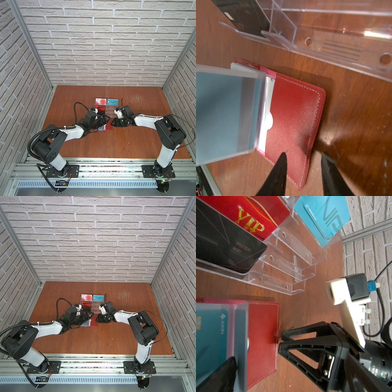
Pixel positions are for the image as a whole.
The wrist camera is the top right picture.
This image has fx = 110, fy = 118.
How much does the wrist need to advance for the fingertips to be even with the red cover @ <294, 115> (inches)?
1.0 inches.
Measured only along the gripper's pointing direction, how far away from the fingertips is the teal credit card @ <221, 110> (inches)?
1.1 inches.
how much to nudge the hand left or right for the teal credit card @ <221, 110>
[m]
0.077 meters left.
